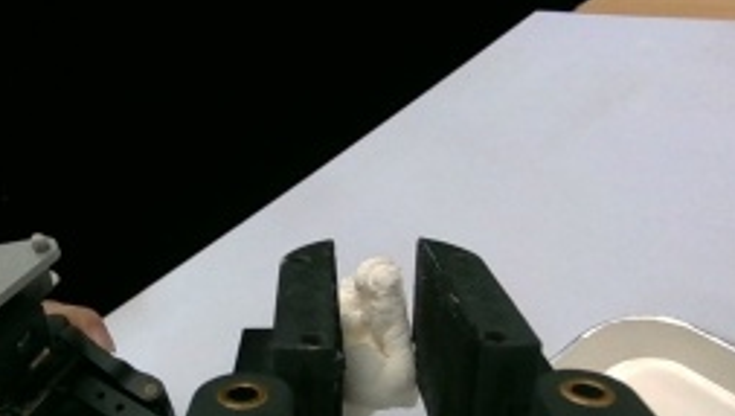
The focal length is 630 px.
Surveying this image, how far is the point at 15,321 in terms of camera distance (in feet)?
0.770

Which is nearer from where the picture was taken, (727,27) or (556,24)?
(727,27)

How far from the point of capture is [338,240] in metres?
0.448

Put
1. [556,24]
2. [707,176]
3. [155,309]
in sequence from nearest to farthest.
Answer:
[707,176] < [155,309] < [556,24]

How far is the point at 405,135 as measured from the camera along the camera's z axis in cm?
53.4

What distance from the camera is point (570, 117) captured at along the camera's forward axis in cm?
43.2

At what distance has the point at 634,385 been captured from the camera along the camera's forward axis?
0.249 meters

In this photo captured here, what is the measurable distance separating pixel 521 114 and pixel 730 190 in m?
0.178

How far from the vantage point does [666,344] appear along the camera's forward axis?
247mm

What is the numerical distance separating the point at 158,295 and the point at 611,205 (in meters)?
0.353

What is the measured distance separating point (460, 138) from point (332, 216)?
112 mm

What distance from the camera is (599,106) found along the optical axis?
42.9 centimetres

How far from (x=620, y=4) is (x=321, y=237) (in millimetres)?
338

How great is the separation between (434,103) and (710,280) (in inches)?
12.58

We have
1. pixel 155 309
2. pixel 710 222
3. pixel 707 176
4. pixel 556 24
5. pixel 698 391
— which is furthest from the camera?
pixel 556 24

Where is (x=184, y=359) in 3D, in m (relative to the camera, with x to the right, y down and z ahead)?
(-0.124, 0.102, 0.414)

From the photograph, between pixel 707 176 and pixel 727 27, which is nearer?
pixel 707 176

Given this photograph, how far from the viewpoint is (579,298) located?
0.990 ft

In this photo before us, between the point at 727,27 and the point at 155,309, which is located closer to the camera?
the point at 727,27

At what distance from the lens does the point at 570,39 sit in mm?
531

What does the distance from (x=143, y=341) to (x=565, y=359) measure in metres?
0.325

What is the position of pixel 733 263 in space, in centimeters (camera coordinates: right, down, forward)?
(15.5, 2.4, 27.8)

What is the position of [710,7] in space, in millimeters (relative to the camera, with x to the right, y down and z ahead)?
(253, -148, 497)
